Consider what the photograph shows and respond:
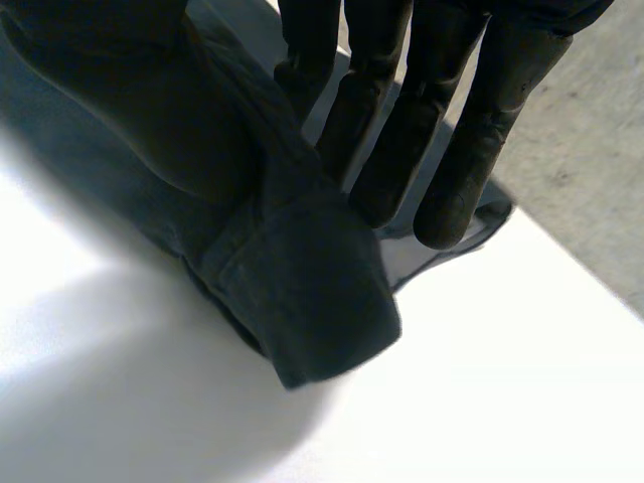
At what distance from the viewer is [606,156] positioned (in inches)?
22.30

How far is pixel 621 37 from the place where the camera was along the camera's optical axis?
1.759ft

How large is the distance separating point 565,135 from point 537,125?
1.63 inches

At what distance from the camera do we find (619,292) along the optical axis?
58.0 cm

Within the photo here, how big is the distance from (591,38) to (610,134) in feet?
0.452

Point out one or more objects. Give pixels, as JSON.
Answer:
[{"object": "shorts", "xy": [291, 293]}]

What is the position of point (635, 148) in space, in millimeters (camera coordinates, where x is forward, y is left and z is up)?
(545, -440, 125)

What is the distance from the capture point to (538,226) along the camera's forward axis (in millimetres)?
623

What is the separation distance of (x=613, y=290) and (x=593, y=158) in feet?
0.650

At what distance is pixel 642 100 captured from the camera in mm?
534

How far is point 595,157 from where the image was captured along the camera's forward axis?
22.59 inches

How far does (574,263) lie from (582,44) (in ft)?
1.031

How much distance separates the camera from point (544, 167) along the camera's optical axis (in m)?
0.614

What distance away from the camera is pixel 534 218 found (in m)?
0.632

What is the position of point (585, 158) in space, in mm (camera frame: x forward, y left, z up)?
(581, -395, 118)
